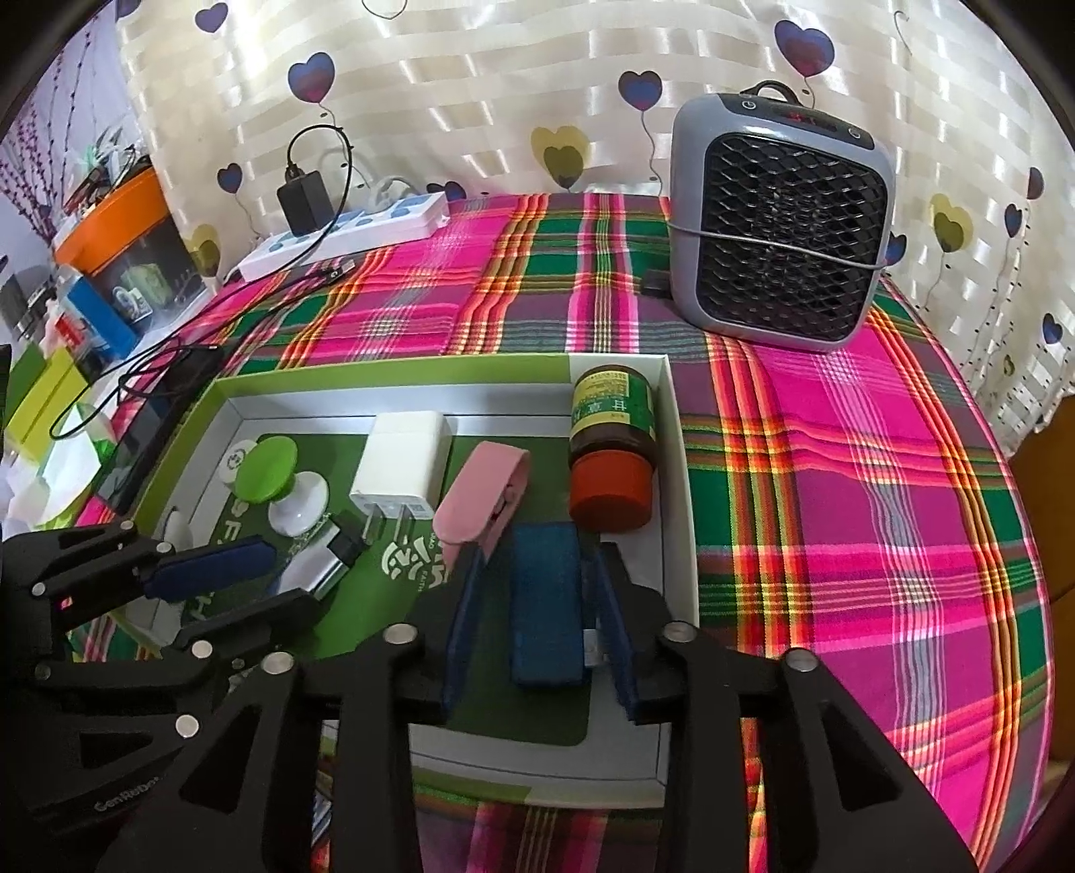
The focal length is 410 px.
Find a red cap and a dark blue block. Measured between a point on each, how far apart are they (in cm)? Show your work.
Red cap: pixel (611, 491), depth ≈ 12.3 cm
Dark blue block: pixel (546, 605), depth ≈ 11.5 cm
Offset across the image ≈ 3.8 cm
Depth offset = 12.3 - 11.5 = 0.8 cm
Total distance = sqrt(offset across the image^2 + depth offset^2) = sqrt(3.8^2 + 0.8^2) = 3.9 cm
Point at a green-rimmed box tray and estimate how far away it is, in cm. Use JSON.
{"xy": [679, 471], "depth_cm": 11.9}
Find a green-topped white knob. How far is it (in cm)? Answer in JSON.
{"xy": [269, 471], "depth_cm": 14.1}
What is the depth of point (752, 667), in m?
0.065
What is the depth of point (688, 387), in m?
0.185
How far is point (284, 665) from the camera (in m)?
0.061
